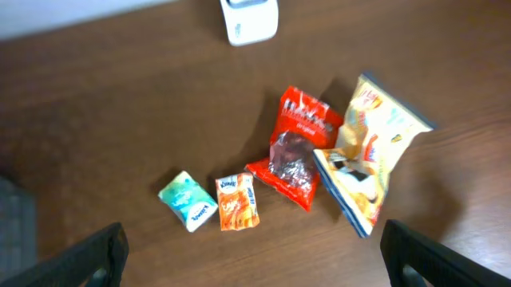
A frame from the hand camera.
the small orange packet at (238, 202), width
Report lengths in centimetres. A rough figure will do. 5 centimetres.
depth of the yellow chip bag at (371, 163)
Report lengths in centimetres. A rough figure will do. 34 centimetres.
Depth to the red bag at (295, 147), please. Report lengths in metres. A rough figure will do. 0.38 metres.
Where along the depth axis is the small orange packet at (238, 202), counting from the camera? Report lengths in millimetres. 363 millimetres.
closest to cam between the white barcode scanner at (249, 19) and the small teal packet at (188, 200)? The small teal packet.
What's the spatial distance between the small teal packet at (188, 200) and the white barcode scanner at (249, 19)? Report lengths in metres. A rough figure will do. 0.30 metres.
